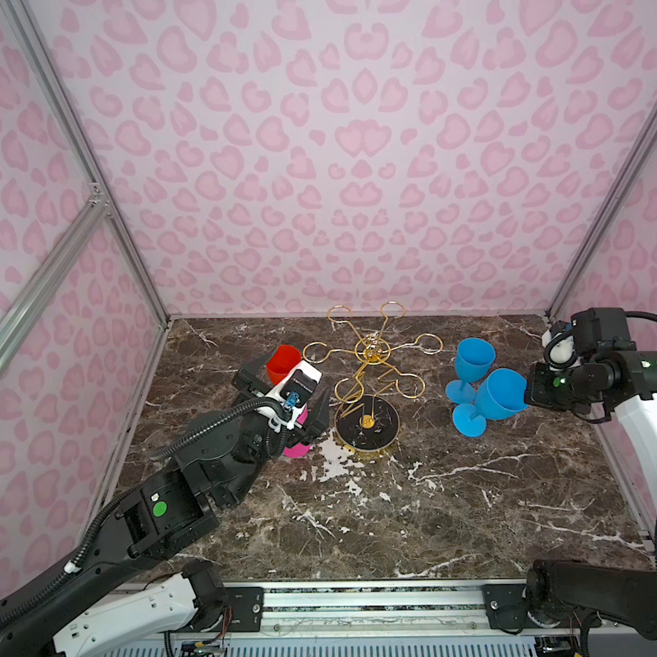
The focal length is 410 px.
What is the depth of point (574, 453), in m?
0.94
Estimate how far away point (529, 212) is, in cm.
102.3
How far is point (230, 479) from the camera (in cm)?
44.0
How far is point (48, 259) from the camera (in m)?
0.78
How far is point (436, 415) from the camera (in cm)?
101.7
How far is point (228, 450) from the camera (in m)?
0.40
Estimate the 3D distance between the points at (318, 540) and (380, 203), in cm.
77.4
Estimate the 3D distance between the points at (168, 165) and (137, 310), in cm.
41.6
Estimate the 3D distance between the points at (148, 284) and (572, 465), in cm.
117.0
